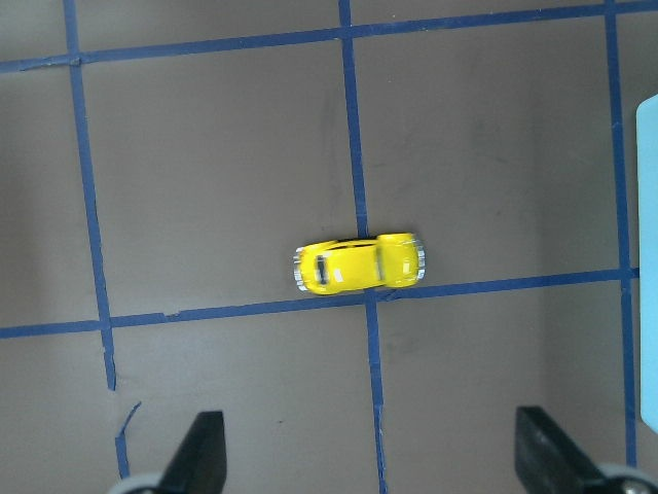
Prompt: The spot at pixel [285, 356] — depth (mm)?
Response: roughly 442 millimetres

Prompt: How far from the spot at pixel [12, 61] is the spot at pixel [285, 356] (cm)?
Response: roughly 35.9 centimetres

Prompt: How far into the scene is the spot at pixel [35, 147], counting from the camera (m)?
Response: roughly 0.425 metres

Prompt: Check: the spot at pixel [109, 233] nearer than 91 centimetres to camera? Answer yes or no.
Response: yes

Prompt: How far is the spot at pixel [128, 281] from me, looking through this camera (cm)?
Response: roughly 43.5 centimetres

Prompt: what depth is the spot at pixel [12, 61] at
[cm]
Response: roughly 41.8 centimetres

